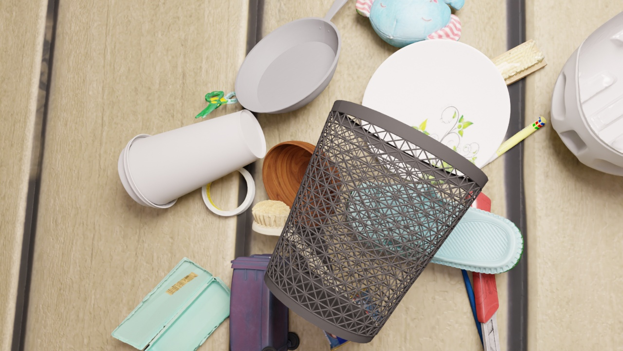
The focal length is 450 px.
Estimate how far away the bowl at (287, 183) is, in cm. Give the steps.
Edge pixels: (308, 142), (308, 227)
Physical size across the view ≈ 13.9 cm
Size in the image = 227 - 142 = 85 px
Distance = focal length * physical size / size in the image = 450 * 13.9 / 85 = 73.6 cm
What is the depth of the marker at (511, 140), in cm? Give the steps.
Edge pixels: (482, 165), (546, 120)
Physical size across the view ≈ 12.6 cm
Size in the image = sqrt((546 - 482)^2 + (165 - 120)^2) = 78 px
Distance = focal length * physical size / size in the image = 450 * 12.6 / 78 = 72.7 cm
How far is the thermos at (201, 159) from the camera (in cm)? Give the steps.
Edge pixels: (120, 179), (265, 144)
Physical size across the view ≈ 24.7 cm
Size in the image = sqrt((265 - 120)^2 + (179 - 144)^2) = 149 px
Distance = focal length * physical size / size in the image = 450 * 24.7 / 149 = 74.6 cm
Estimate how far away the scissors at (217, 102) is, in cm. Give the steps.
Edge pixels: (195, 117), (236, 98)
Physical size across the view ≈ 7.8 cm
Size in the image = sqrt((236 - 195)^2 + (117 - 98)^2) = 45 px
Distance = focal length * physical size / size in the image = 450 * 7.8 / 45 = 78.0 cm
